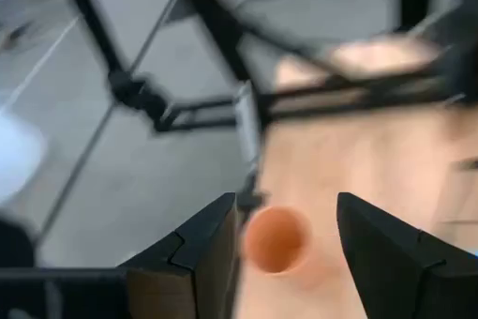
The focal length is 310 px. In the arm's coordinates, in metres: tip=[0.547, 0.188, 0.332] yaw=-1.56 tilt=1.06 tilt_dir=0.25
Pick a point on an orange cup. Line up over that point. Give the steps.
Orange cup: pixel (275, 239)
Spot straight below the gripper: below the picture
Gap right in the picture ≈ -0.091 m
Gap up in the picture ≈ 0.087 m
Picture right, in the arm's axes = (cos(yaw), sin(yaw)) = (cos(-1.56), sin(-1.56)) = (0.011, -1.000)
Picture up, in the arm's axes = (-sin(yaw), cos(yaw)) = (1.000, 0.011)
Move = gap right × picture right + gap up × picture up = -0.091 × (0.011, -1.000) + 0.087 × (1.000, 0.011) = (0.086, 0.092) m
Target = tip + move = (0.547, 0.188) + (0.086, 0.092) = (0.633, 0.280) m
Distance to move = √(0.086² + 0.092²) = 0.126 m
Lined up before moving (within 0.02 m)? 0.126 ≥ 0.02, so no
